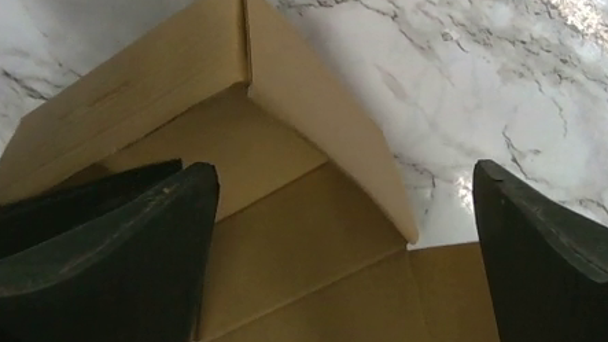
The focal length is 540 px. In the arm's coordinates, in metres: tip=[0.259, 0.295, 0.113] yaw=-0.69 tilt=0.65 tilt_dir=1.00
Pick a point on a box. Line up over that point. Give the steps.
Box: pixel (335, 327)
Going straight down, the gripper lands at: (371, 94)
Error right in the image: about -0.008 m
Error up in the image: about -0.070 m
Image right, in the arm's axes = (cos(yaw), sin(yaw)) = (cos(-0.69), sin(-0.69)) = (0.771, -0.637)
Image up, in the arm's axes = (-sin(yaw), cos(yaw)) = (0.637, 0.771)
Move = error right * image right + error up * image up = -0.008 * (0.771, -0.637) + (-0.070) * (0.637, 0.771) = (-0.051, -0.049) m
New position = tip + move = (0.259, 0.295) + (-0.051, -0.049) = (0.208, 0.246) m
Length of the move = sqrt((-0.051)^2 + (-0.049)^2) = 0.071 m
Lined up before the move (within 0.02 m)? 0.071 >= 0.02, so no
